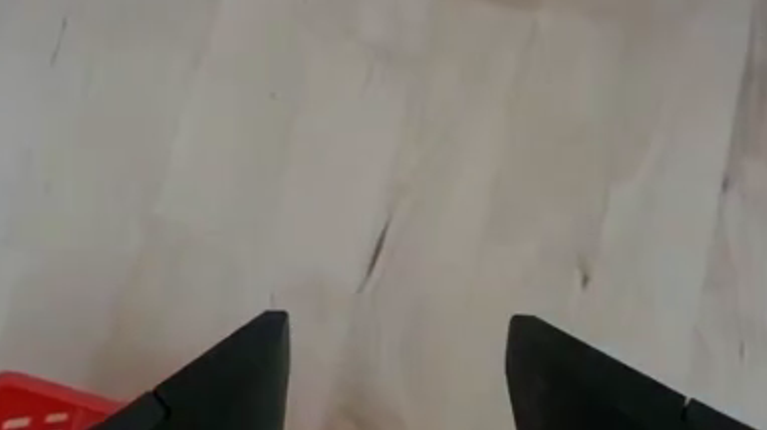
Q: How do I reposition the tool tip sideways and up or down so it's aimed at the red tray near 39,428? Give it in cm.
A: left 11.9 cm / down 9.5 cm
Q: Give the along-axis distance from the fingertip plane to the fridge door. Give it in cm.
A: I don't see any fridge door in this image.
